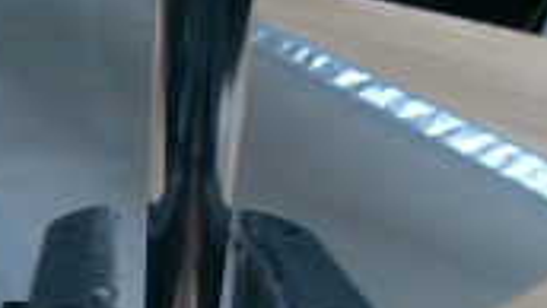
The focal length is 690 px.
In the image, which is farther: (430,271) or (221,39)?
(430,271)

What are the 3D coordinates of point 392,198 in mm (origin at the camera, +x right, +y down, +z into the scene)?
(49, 20, 316)

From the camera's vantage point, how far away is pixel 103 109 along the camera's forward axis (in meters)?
0.35

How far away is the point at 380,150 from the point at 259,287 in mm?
269

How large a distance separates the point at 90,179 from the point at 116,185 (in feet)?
0.04

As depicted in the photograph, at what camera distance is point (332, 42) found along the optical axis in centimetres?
46.2

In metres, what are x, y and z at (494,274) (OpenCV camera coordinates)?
(0.081, 0.046, 0.279)

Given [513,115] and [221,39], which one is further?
[513,115]

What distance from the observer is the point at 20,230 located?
0.843ft

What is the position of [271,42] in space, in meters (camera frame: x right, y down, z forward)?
(-0.003, -0.068, 0.448)

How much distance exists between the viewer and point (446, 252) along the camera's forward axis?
0.29 m

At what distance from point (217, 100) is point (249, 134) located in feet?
0.90

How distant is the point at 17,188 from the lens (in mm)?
280

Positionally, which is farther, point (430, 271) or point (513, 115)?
point (513, 115)

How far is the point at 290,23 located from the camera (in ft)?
1.59

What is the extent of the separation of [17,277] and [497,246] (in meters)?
0.19

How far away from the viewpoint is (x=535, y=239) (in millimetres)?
303

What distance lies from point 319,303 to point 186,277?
0.02 meters

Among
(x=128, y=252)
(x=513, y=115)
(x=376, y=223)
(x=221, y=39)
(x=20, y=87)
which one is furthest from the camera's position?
(x=513, y=115)

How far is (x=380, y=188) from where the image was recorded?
320mm

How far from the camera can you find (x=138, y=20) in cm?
45.8

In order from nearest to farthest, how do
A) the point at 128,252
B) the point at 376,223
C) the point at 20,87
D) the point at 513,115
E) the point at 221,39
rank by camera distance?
1. the point at 221,39
2. the point at 128,252
3. the point at 376,223
4. the point at 20,87
5. the point at 513,115

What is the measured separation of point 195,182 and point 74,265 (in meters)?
0.02
